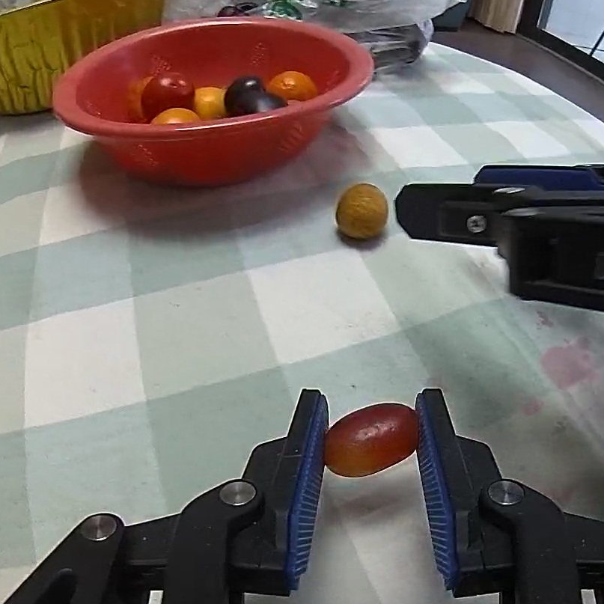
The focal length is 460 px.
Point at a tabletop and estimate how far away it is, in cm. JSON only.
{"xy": [84, 287], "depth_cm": 18.6}
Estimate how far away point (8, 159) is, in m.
0.25
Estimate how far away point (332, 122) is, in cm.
31.2
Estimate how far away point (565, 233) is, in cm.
8.8
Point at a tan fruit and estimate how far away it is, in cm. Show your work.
Location: (361, 209)
Opposite edges: (362, 183), (362, 242)
Apparent size = 242 - 183 = 59 px
Physical size ~ 2.9 cm
Depth = focal length * physical size / apparent size = 460 * 2.9 / 59 = 22.6 cm
